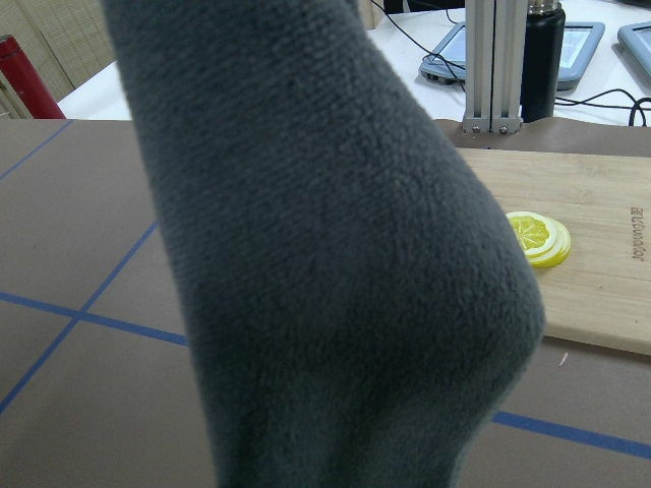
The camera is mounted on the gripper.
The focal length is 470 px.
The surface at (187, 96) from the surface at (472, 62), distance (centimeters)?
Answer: 52.4
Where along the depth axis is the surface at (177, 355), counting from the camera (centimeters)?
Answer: 46.2
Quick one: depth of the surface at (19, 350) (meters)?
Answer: 0.512
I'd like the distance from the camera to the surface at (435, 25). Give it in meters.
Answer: 1.142
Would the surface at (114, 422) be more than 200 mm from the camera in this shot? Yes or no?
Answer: Yes.
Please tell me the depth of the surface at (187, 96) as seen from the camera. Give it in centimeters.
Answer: 9.6
